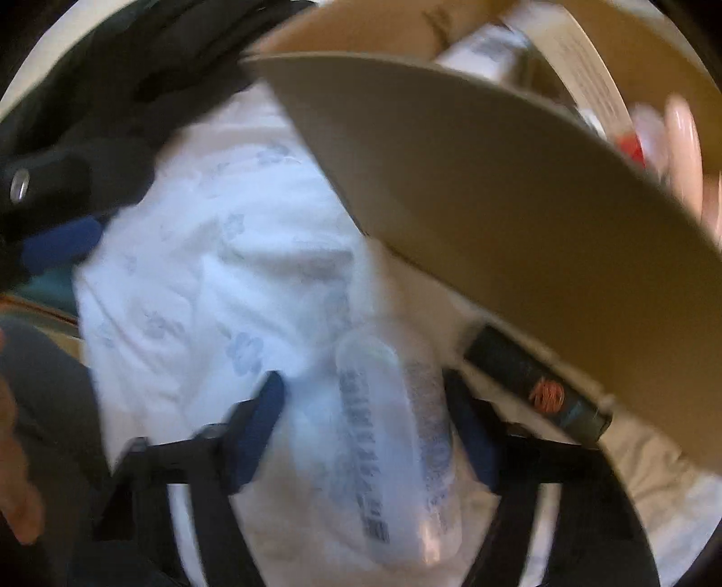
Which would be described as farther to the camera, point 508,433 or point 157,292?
point 157,292

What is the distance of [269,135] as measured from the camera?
0.201m

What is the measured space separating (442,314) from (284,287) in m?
0.089

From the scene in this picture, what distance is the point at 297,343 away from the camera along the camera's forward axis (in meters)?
0.146

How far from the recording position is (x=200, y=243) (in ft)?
0.626

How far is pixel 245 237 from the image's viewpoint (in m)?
0.179

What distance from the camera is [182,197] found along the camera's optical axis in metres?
0.215

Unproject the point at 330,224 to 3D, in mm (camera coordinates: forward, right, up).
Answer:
(160, -18, 46)

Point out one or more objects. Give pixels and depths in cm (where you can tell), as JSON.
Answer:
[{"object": "floral quilt", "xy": [217, 253], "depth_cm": 18.3}, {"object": "dark slim tube", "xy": [537, 384]}, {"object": "translucent white bottle", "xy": [397, 447]}]

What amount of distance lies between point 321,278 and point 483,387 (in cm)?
9.9

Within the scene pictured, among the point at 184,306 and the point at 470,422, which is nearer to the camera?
the point at 470,422

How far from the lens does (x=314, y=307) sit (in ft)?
0.487

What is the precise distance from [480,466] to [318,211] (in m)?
0.159

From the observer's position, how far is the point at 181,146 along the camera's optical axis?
0.799 ft

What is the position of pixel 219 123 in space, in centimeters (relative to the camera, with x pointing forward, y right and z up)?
(23.1, -15.6, 19.7)

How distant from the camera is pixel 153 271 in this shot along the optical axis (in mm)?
201

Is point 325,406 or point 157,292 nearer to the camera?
point 325,406

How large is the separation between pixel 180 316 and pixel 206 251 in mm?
53
